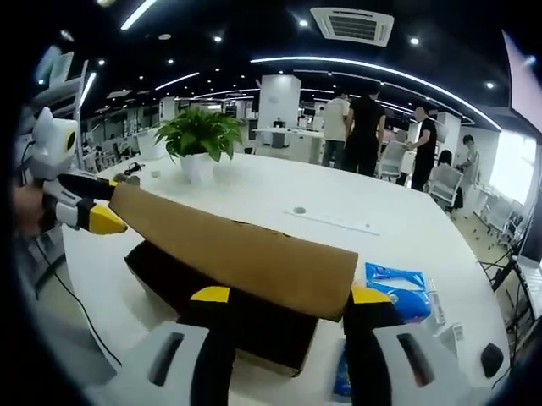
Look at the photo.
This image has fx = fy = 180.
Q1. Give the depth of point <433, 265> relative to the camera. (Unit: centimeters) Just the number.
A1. 33.4

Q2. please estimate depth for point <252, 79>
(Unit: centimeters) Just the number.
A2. 482.6

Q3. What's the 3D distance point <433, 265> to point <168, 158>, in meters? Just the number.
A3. 1.500

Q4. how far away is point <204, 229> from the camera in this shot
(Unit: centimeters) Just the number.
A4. 10.5

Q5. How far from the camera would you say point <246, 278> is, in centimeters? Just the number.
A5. 8.7

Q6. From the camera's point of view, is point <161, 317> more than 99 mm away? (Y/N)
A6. Y

